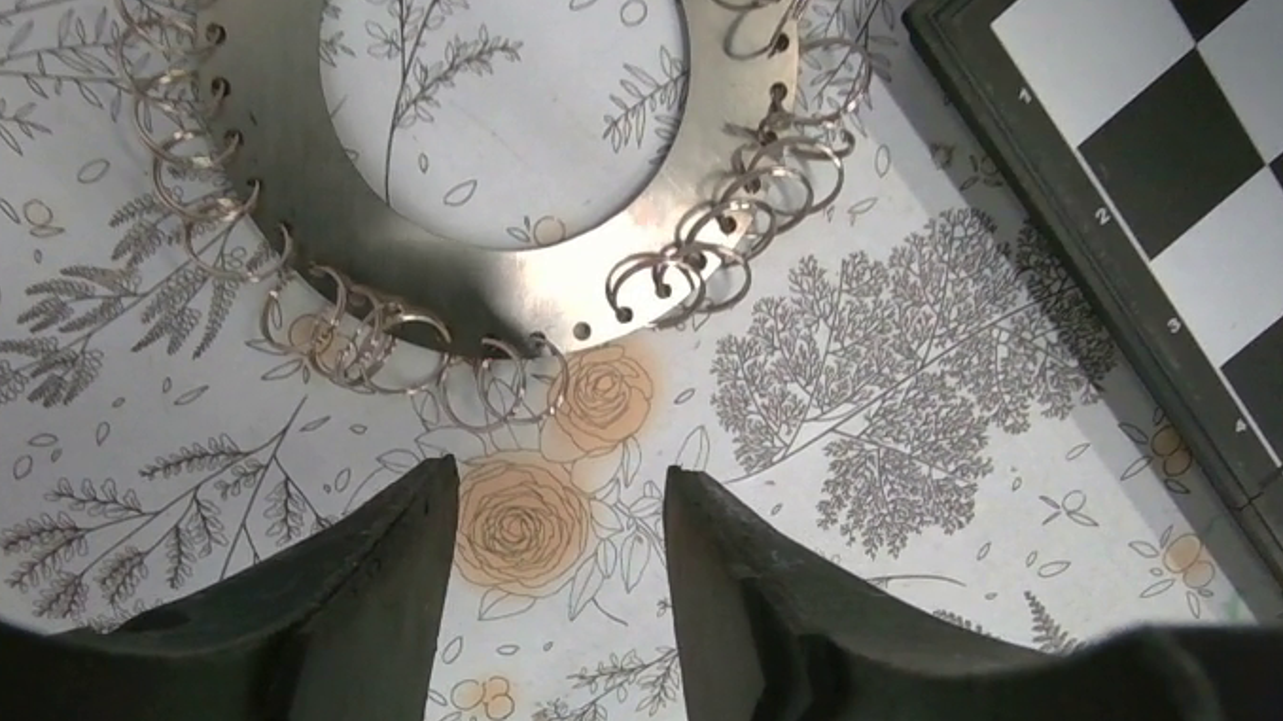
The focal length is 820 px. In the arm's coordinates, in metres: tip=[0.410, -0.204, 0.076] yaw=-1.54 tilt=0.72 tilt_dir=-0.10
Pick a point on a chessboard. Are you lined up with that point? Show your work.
Chessboard: pixel (1143, 46)
Going straight down, the gripper lands at: (531, 418)
Error right in the image ~ 0.140 m
Error up in the image ~ 0.089 m
Image right, in the arm's axes = (cos(yaw), sin(yaw)) = (cos(-1.54), sin(-1.54)) = (0.031, -1.000)
Image up, in the arm's axes = (-sin(yaw), cos(yaw)) = (1.000, 0.031)
Move = error right * image right + error up * image up = 0.140 * (0.031, -1.000) + 0.089 * (1.000, 0.031) = (0.093, -0.137) m
New position = tip + move = (0.410, -0.204) + (0.093, -0.137) = (0.503, -0.341) m
Distance to move = sqrt(0.093**2 + (-0.137)**2) = 0.166 m
Lined up (within 0.02 m)? 0.166 >= 0.02, so no
